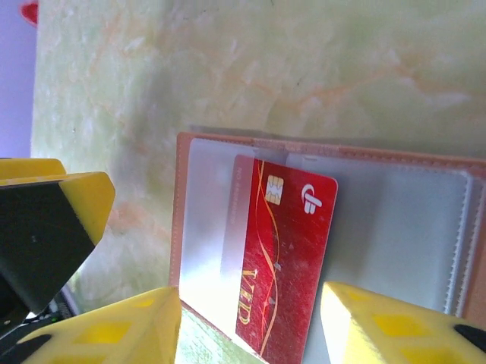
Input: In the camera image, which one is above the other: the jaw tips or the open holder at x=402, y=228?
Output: the open holder at x=402, y=228
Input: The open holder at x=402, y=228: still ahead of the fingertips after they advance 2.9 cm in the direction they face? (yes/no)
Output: no
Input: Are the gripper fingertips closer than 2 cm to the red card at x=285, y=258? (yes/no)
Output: no
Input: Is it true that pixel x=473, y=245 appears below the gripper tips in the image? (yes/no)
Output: no
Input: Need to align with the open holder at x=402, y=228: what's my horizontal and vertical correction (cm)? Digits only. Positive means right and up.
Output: (5, 2)
